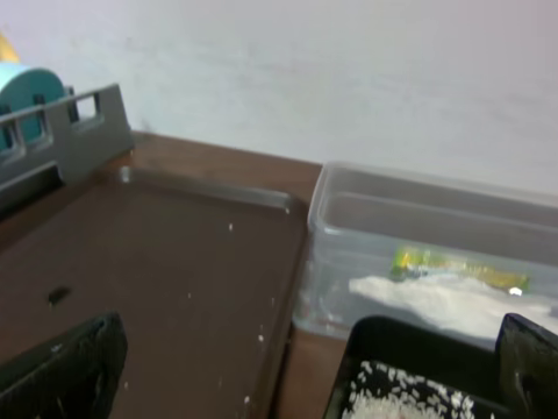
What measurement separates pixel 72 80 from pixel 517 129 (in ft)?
2.35

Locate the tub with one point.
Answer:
(484,251)

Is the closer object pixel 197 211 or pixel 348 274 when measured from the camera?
pixel 348 274

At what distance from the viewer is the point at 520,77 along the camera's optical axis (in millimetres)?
486

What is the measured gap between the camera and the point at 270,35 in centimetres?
54.1

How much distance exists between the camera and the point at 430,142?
1.820ft

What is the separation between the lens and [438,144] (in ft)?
1.82

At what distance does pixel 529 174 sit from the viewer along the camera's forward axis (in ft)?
1.77

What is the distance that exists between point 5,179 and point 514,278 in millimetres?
515

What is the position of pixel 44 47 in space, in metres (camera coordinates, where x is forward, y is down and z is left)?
(0.648, -0.269, 0.387)

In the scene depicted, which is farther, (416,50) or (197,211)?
(416,50)

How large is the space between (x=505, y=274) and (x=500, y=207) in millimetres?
73

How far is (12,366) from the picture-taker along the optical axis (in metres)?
0.07

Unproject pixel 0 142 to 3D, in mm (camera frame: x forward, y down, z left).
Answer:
(413, -70, 290)

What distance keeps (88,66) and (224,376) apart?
581mm

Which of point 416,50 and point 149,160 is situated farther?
point 149,160

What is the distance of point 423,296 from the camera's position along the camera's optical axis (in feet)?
1.04

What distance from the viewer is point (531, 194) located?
0.55m
